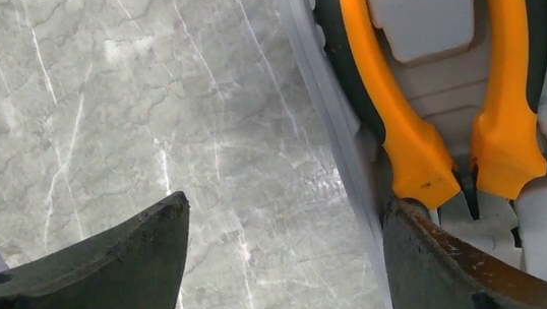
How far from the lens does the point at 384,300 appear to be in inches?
6.57

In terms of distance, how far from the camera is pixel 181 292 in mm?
224

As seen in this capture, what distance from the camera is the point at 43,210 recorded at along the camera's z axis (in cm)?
22.7

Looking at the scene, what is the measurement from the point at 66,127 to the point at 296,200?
4.17 inches

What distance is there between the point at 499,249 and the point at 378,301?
6.7 cm

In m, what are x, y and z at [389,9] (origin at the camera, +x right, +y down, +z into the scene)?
(0.032, -0.040, 0.119)

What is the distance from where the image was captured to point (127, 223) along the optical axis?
0.377 ft

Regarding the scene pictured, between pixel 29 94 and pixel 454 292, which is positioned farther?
pixel 29 94

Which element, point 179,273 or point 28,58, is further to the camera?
point 28,58

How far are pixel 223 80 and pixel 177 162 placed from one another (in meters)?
0.044

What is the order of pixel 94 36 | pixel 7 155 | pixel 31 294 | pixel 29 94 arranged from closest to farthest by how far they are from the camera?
pixel 31 294 → pixel 94 36 → pixel 29 94 → pixel 7 155

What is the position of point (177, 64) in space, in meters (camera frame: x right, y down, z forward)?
(-0.036, -0.034, 0.168)

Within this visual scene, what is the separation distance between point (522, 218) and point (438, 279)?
0.068m

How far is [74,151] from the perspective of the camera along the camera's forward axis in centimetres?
20.3

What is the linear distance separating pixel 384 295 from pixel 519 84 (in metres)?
0.092

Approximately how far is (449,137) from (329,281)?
3.44 inches

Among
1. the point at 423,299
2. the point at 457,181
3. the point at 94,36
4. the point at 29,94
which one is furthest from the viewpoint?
the point at 29,94

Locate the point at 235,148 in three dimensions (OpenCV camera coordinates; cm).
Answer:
(-1.5, -0.2, 17.7)

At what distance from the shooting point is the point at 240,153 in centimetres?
17.8

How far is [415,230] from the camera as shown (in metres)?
0.107

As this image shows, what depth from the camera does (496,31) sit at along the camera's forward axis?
0.372 ft

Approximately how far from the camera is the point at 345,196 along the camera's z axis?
0.173 metres

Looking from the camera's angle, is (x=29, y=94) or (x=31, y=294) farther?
(x=29, y=94)
